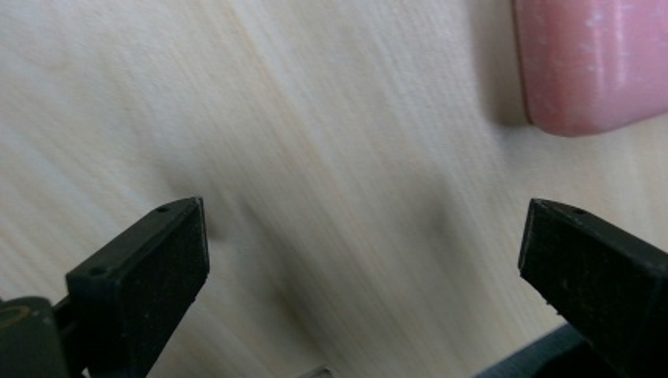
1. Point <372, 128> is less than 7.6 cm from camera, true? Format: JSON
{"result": false}
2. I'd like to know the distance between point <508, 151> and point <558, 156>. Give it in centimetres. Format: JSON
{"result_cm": 2.0}
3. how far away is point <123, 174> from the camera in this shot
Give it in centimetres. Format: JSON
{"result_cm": 10.4}
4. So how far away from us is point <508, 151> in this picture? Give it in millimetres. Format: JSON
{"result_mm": 118}
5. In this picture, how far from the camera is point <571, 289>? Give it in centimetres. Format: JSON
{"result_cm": 7.4}
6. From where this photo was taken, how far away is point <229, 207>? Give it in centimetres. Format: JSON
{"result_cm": 11.1}
